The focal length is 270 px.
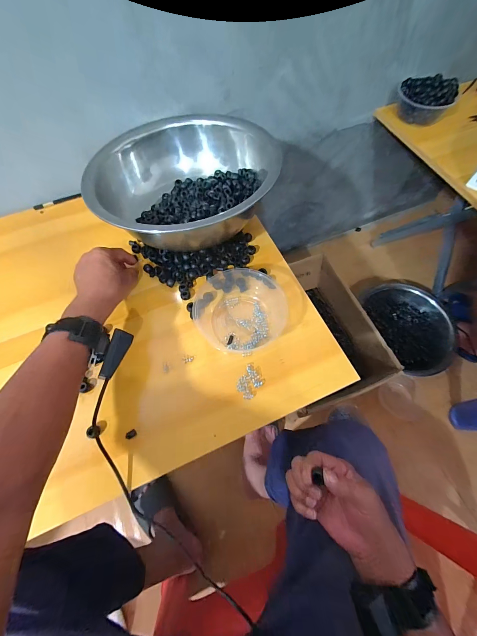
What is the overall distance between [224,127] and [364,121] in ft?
1.40

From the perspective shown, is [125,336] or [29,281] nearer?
[125,336]

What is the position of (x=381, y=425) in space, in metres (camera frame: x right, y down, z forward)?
(0.431, 0.325, 0.809)

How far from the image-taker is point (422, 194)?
1021mm

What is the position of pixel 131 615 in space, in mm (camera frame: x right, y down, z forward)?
(-251, 698, 629)

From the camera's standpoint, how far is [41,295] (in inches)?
20.34

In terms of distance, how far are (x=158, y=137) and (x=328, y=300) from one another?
65.7cm

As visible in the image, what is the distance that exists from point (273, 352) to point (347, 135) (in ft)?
2.04

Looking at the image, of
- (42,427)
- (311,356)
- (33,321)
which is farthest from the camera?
(33,321)

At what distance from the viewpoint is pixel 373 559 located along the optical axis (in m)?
0.31

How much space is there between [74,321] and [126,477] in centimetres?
21.5

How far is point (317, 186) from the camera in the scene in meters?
0.79

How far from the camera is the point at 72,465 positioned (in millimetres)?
375

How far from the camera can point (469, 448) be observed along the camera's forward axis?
0.77m

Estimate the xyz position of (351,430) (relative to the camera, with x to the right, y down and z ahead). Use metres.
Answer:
(0.315, 0.315, 0.751)

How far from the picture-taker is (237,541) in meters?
0.70

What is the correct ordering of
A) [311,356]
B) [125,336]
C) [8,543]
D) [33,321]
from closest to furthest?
[8,543], [125,336], [311,356], [33,321]

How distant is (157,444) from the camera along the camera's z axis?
377mm

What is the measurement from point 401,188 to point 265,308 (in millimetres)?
854

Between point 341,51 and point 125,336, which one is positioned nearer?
point 125,336

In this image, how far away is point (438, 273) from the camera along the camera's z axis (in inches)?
35.32

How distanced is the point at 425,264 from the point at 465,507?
2.373ft

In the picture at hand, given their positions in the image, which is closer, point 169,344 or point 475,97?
point 169,344
